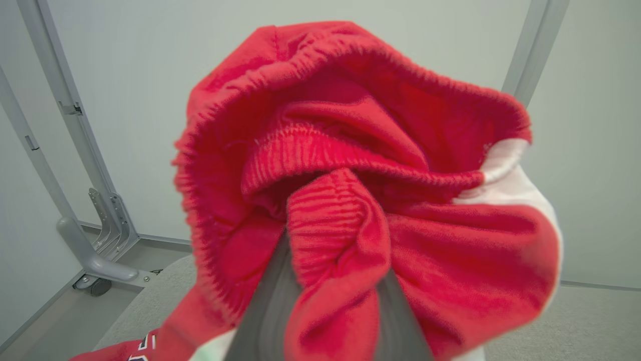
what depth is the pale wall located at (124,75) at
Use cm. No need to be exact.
57
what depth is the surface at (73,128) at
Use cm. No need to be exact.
63
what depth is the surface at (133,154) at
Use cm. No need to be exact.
67
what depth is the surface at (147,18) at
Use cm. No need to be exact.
50
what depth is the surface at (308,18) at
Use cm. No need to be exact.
46
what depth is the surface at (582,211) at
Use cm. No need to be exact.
58
